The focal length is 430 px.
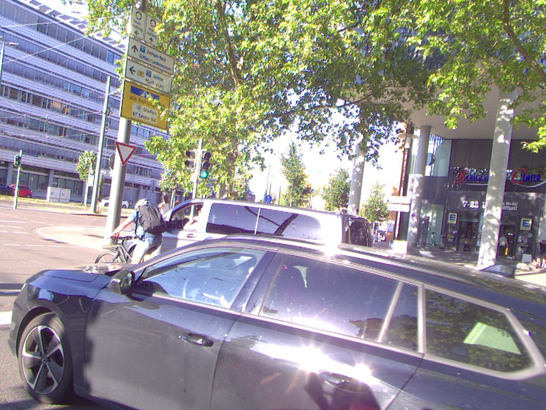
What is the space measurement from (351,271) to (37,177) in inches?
2745

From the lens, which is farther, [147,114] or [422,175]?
[422,175]

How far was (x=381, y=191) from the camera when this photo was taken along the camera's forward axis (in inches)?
2134

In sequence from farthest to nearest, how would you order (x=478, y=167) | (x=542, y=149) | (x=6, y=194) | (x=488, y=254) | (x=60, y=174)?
1. (x=60, y=174)
2. (x=6, y=194)
3. (x=478, y=167)
4. (x=488, y=254)
5. (x=542, y=149)

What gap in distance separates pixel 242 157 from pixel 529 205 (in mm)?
24141

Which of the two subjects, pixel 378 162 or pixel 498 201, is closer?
pixel 378 162

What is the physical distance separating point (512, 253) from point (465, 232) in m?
6.30

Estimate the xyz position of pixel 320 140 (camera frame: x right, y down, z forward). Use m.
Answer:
(2.02, -2.63, 18.77)

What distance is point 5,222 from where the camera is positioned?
18.3 m

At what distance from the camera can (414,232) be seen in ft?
116

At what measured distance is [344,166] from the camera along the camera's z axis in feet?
151

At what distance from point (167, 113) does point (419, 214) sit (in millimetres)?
25545

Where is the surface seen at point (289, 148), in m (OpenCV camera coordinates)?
(1.39, -4.79, 38.99)

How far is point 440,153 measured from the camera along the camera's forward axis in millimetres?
40833

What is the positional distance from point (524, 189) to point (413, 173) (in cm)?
884

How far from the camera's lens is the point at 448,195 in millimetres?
36141

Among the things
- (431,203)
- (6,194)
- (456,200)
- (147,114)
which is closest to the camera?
(147,114)

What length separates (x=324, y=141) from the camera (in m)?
20.8

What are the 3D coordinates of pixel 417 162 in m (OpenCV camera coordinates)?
(11.65, -3.24, 35.90)

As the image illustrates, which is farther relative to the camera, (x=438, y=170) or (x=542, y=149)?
(x=438, y=170)

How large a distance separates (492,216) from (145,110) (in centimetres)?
1843

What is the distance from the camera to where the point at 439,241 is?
132ft

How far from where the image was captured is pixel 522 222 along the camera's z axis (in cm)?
3159
